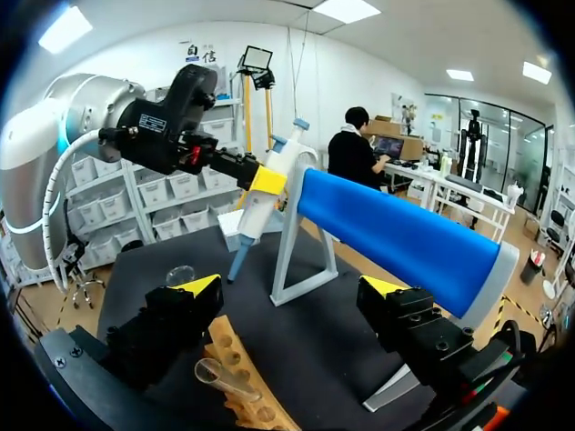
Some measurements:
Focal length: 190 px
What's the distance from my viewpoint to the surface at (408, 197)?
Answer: Roughly 268.8 cm
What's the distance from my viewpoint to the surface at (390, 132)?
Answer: Roughly 292.3 cm
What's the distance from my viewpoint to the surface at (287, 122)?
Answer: Roughly 231.7 cm
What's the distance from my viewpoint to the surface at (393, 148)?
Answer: Roughly 172.2 cm
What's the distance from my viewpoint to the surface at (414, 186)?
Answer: Roughly 271.2 cm
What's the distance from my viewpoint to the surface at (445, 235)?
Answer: Roughly 11.5 cm
